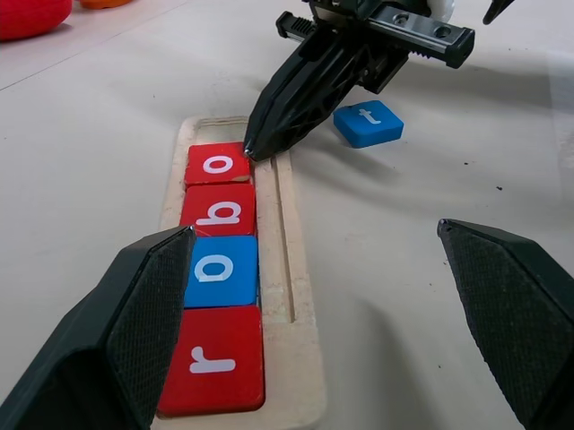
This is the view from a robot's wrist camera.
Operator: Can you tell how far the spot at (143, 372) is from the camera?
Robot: 6.7 cm
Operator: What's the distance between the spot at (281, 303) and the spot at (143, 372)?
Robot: 7.0 cm
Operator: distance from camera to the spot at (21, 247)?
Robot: 15.5 cm
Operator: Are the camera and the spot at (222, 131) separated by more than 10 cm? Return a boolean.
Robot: true
